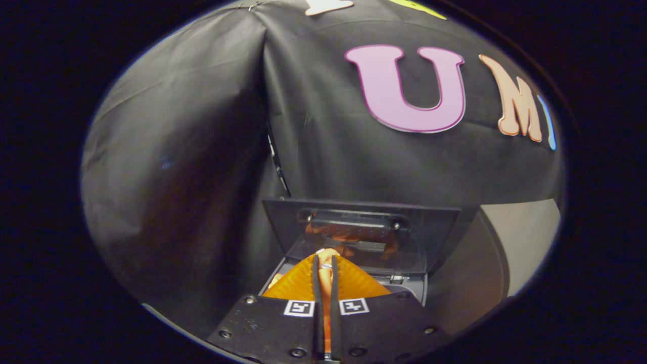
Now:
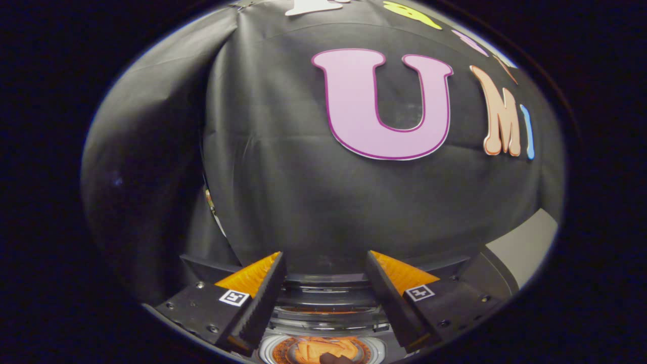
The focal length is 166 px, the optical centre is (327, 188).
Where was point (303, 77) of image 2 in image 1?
[340, 69]
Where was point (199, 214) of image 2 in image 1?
[267, 176]
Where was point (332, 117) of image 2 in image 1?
[368, 99]
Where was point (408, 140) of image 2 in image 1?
[430, 117]
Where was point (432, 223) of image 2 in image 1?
[455, 190]
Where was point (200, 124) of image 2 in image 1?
[266, 108]
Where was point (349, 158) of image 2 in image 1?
[384, 130]
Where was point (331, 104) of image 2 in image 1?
[367, 89]
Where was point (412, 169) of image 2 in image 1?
[438, 142]
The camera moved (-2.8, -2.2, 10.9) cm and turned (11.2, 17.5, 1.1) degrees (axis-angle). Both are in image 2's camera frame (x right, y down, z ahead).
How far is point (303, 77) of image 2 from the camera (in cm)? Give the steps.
In image 1: (340, 69)
Lens distortion: too large to triangulate
Estimated depth ≈ 26.8 cm
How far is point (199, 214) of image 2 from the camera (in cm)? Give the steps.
In image 1: (267, 176)
Lens distortion: too large to triangulate
Estimated depth ≈ 25.9 cm
